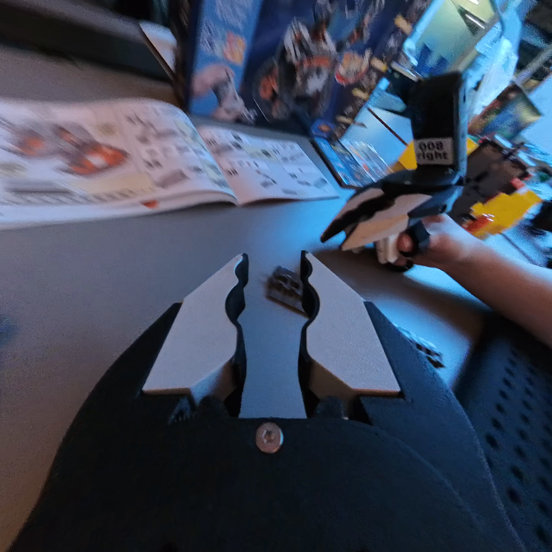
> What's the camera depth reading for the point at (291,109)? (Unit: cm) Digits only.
36.5
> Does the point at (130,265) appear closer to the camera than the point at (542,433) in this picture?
Yes
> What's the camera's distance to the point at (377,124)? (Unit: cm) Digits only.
72.8
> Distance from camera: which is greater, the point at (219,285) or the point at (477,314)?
point at (477,314)
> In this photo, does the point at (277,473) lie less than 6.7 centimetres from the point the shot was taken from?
Yes
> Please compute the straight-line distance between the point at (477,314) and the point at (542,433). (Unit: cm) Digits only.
15.5
